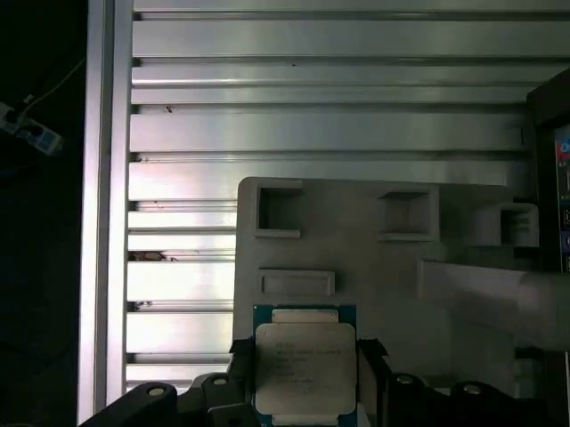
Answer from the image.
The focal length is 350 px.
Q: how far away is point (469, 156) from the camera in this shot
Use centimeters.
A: 28.6
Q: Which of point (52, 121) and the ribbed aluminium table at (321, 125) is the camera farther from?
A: point (52, 121)
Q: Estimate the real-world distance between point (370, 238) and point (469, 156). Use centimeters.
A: 10.9
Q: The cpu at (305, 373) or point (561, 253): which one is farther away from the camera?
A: point (561, 253)
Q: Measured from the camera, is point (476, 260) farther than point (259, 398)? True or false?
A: True.
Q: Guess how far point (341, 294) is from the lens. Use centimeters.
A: 27.0
